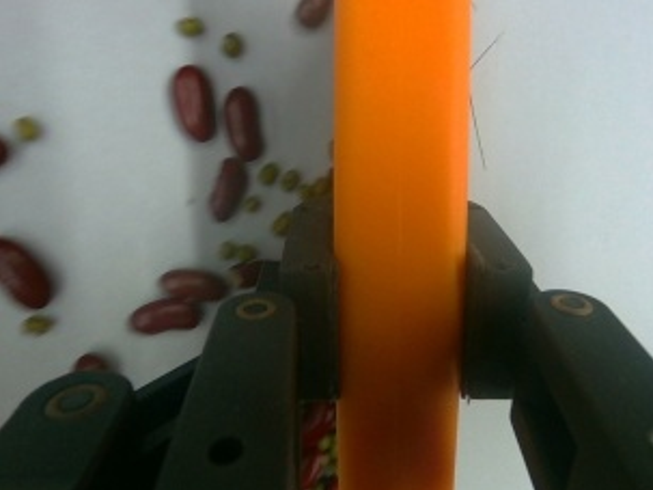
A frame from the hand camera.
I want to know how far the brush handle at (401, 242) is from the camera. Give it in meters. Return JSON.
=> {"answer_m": 0.063}
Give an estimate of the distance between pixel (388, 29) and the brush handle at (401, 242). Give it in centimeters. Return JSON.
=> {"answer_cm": 2.8}
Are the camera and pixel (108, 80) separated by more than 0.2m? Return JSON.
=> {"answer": false}
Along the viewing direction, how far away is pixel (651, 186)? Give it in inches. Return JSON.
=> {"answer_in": 7.6}
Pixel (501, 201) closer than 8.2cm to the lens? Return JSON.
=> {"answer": false}
